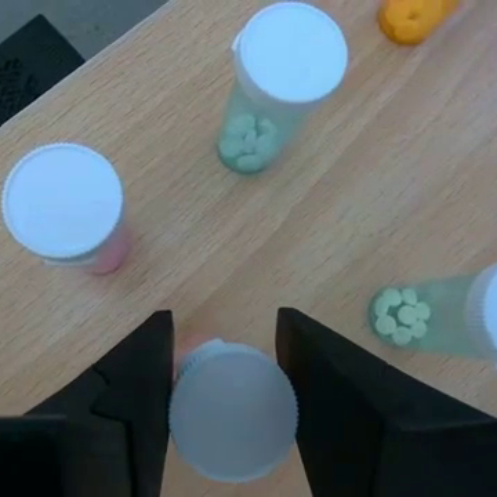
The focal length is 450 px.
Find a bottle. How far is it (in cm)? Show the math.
Position in the image: (290, 43)
Edge pixels: (233, 54), (307, 116)
Size in pixels = sqrt((307 - 233)^2 + (116 - 54)^2) = 97 px
Physical size: about 2.3 cm
Distance = focal length * physical size / size in pixels = 450 * 2.3 / 97 = 10.7 cm
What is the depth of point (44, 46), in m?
0.597
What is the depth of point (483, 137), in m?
0.171
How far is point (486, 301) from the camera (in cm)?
9.9
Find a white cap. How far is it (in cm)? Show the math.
Position in the image: (62, 191)
Edge pixels: (2, 202), (122, 202)
Size in pixels = 122 - 2 = 120 px
Physical size: about 2.5 cm
Distance = focal length * physical size / size in pixels = 450 * 2.5 / 120 = 9.4 cm
